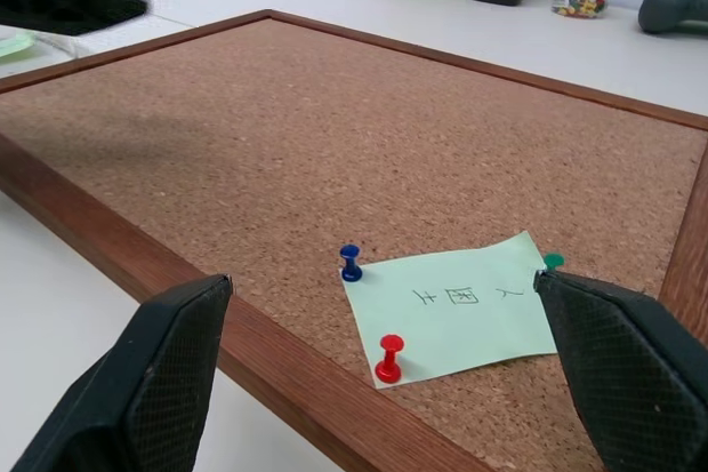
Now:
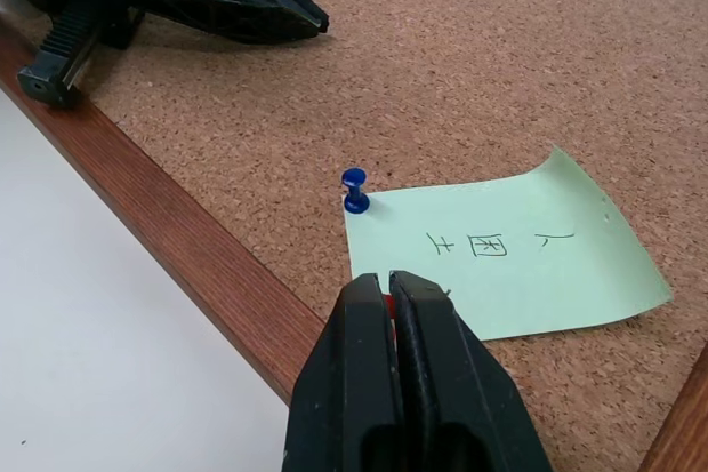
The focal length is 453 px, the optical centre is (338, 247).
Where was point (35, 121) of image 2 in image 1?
[63, 230]
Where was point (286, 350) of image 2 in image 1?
[313, 391]
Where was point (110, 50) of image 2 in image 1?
[123, 170]
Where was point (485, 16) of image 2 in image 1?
[429, 127]
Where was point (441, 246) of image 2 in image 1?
[426, 298]
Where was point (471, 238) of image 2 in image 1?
[448, 291]
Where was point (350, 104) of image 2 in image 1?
[333, 199]
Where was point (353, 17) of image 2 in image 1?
[324, 134]
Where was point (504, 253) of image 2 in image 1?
[476, 300]
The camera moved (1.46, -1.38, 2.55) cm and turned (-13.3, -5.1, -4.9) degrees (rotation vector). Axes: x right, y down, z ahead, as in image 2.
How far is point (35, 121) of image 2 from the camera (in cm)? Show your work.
Match in image 1: (63, 230)
Lens distortion: small
Without the rotation = (63, 230) rotated by (13.3, 5.1, 4.9) degrees = (112, 103)
Disparity in x = 112 - 35 = 77 px
Pixels from centre = 112 - 338 = -226 px
Depth = (focal length * move right - pixels from centre * move ahead) / disparity = (453 * 1.46 - (-226) * 2.55) / 77 = (661.38 - (-576.3)) / 77 = 1237.68 / 77 = 16.1 cm
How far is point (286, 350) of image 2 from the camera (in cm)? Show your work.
Match in image 1: (313, 391)
Lens distortion: small
Without the rotation = (313, 391) rotated by (13.3, 5.1, 4.9) degrees = (346, 280)
Disparity in y = 280 - 350 = -70 px
Pixels from centre = 280 - 247 = 33 px
Depth = (focal length * move down - pixels from centre * move ahead) / disparity = (453 * (-1.38) - 33 * 2.55) / (-70) = (-625.14 - 84.15) / (-70) = -709.29 / (-70) = 10.1 cm
